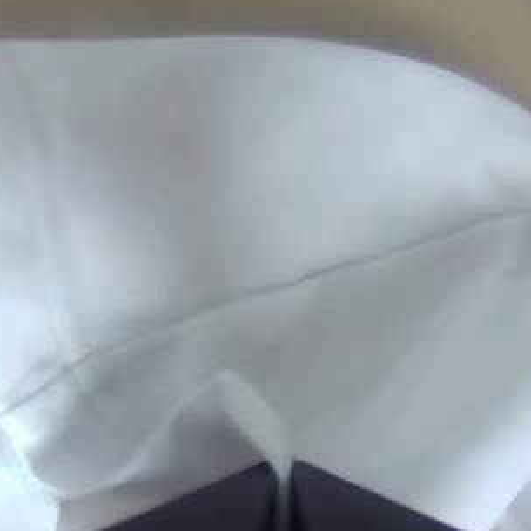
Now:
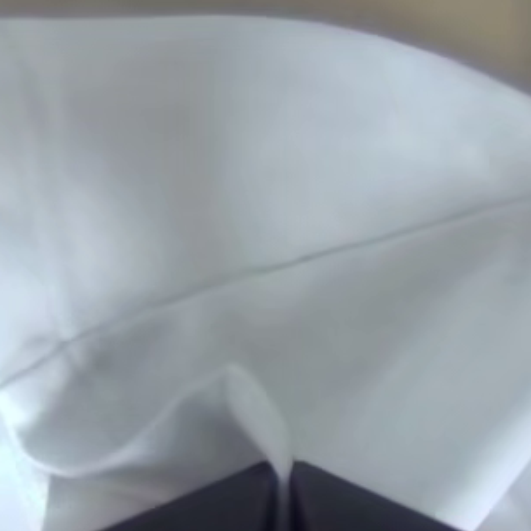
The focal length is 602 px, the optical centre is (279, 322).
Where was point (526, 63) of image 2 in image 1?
[527, 74]
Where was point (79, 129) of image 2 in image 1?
[84, 150]
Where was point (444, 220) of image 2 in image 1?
[447, 235]
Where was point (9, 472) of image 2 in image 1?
[18, 494]
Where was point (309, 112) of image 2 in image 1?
[312, 129]
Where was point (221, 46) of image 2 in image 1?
[225, 64]
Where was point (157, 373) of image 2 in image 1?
[164, 394]
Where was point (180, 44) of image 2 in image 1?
[183, 62]
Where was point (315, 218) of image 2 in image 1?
[319, 236]
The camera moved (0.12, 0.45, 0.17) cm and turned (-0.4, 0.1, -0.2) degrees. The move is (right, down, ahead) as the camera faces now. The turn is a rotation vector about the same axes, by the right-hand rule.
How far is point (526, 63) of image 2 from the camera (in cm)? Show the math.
Same point in image 1: (527, 74)
Lens distortion: too large to triangulate
Depth by eye ≈ 34.4 cm
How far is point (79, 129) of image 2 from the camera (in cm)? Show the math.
Same point in image 1: (84, 150)
Lens distortion: too large to triangulate
Depth by eye ≈ 16.0 cm
